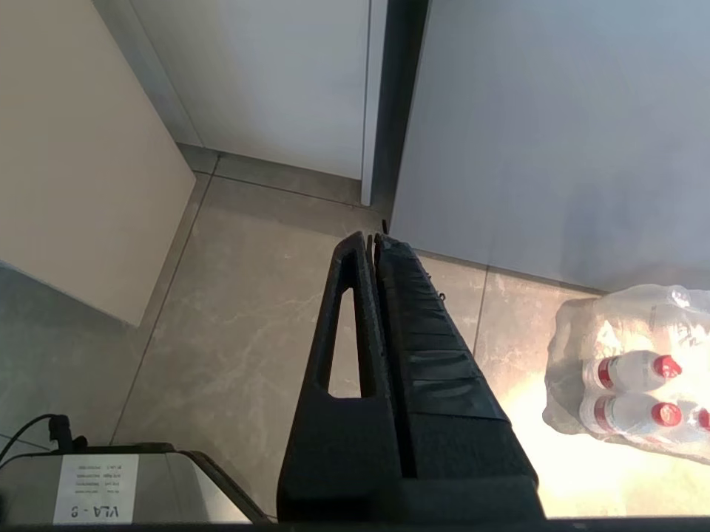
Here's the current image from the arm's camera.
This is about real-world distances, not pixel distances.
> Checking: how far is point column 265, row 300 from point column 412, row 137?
436 millimeters
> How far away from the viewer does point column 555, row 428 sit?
807 millimeters
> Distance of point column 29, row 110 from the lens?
474 millimeters
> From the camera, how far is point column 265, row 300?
873 millimeters
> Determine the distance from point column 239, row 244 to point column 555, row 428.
643 millimeters
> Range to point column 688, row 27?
375 millimeters
